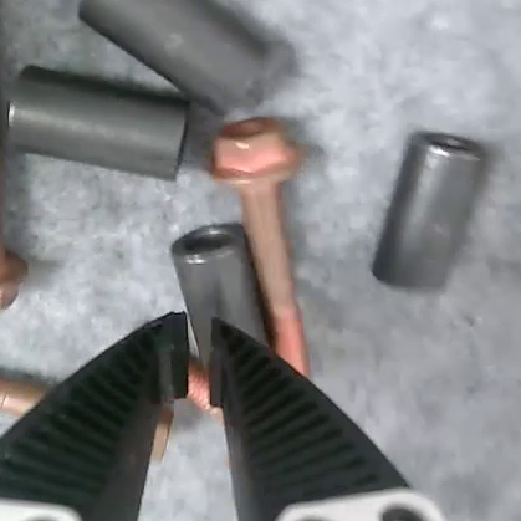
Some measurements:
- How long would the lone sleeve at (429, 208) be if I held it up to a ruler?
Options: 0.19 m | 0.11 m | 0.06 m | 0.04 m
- 0.04 m
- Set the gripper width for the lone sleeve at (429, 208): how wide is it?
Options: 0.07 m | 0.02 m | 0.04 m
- 0.02 m
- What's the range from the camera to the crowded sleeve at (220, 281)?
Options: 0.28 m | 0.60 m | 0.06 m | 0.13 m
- 0.13 m
